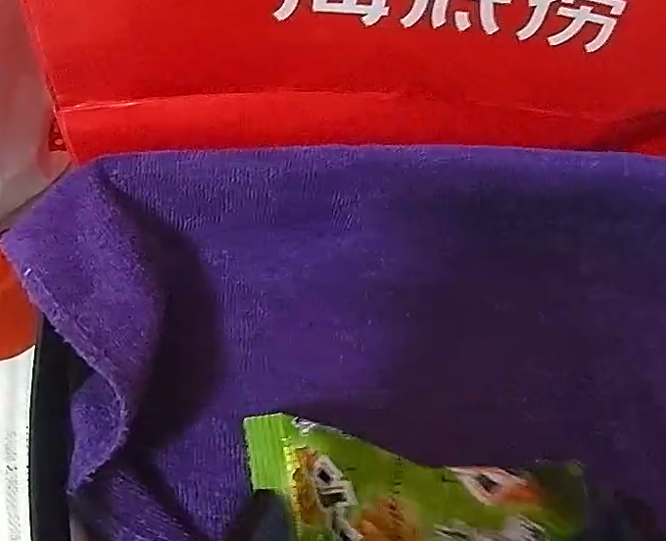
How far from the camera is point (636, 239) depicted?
20.0cm

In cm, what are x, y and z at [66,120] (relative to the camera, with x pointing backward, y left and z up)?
(-16.3, 8.0, 4.6)

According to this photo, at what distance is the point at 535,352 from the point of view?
0.179m

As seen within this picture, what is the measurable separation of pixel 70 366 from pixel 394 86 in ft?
0.376

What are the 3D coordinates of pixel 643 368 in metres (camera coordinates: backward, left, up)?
(-0.179, -0.102, -0.031)

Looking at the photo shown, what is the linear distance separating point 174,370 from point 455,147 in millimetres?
106

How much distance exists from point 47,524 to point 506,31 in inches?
6.60

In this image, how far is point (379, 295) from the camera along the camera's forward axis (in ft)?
0.607

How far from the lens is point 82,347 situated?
134 millimetres

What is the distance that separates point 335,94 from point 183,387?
0.301 feet

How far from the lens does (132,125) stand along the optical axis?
16.8 cm

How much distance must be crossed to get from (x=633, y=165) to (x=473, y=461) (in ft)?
0.378

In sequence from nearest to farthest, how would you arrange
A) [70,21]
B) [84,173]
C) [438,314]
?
[70,21]
[84,173]
[438,314]

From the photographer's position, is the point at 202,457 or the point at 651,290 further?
the point at 651,290

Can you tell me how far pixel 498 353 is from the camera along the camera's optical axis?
0.178m

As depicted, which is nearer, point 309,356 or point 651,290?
point 309,356

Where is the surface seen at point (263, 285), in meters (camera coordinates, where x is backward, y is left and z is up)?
(-0.183, 0.021, -0.004)

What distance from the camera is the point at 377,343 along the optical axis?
0.177 m

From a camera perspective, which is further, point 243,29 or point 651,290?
point 651,290

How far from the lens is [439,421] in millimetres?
165

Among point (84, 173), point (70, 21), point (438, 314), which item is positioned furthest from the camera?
point (438, 314)

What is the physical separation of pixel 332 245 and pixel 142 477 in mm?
89

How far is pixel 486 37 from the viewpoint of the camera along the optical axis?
15.4cm
